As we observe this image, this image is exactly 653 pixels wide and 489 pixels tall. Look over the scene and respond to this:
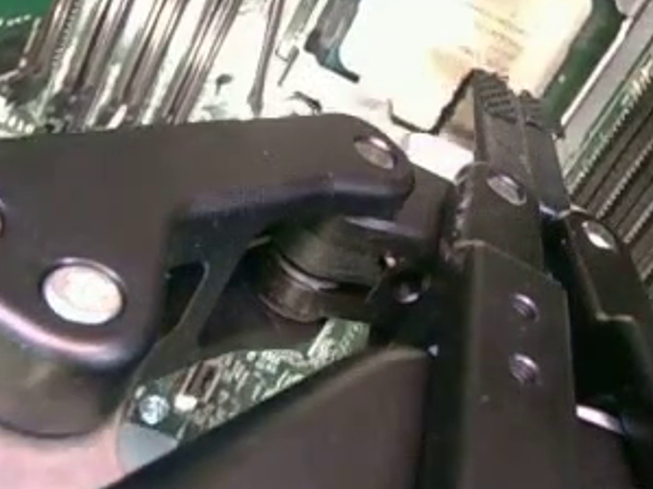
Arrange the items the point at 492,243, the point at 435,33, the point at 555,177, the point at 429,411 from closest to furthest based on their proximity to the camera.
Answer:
the point at 429,411
the point at 492,243
the point at 555,177
the point at 435,33

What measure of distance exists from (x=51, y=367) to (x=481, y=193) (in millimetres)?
66

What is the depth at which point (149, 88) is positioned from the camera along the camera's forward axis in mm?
195

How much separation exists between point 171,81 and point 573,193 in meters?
0.095

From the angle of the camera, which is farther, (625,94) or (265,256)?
(625,94)

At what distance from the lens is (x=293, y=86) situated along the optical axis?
0.618ft

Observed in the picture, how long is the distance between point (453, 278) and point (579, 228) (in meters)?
0.037

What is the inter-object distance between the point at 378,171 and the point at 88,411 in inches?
2.01

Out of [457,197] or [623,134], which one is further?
[623,134]

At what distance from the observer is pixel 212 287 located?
98 millimetres

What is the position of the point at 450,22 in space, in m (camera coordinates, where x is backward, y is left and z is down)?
(-0.175, -0.026, -0.046)

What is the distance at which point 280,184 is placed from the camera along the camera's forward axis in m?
0.097

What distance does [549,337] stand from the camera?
0.291 feet

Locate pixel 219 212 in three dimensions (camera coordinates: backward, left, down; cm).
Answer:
(-9.1, 1.1, -0.3)

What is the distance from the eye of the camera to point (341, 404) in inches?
3.08

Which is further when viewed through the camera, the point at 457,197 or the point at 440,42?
the point at 440,42

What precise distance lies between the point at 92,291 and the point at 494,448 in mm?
35

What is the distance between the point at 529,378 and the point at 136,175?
4.3 cm

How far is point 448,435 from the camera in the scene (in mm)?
72

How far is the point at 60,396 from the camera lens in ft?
0.229

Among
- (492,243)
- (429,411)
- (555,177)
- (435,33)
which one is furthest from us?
(435,33)

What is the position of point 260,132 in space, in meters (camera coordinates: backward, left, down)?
(-0.105, 0.008, -0.014)

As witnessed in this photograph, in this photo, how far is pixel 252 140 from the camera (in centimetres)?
10.3
